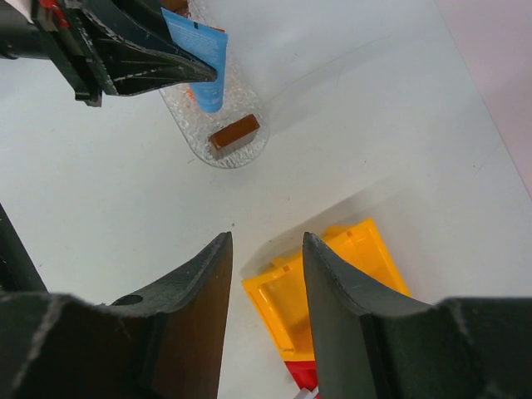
Query: Need the left-right offset of the yellow bin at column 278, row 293 wrt the fingertips. I need it in mm. Answer in JSON. Positive means left.
Result: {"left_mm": -13}
Query: am I lined up on the blue tube to within 23 mm
Answer in JSON.
Result: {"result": false}
Query: Find the distance between the blue tube and the camera. I need it in mm. Answer in JSON.
Result: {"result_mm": 226}
Query: What is the projected distance from the fingertips to the yellow bin along the approach direction, in mm? Answer in JSON.
Result: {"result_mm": 105}
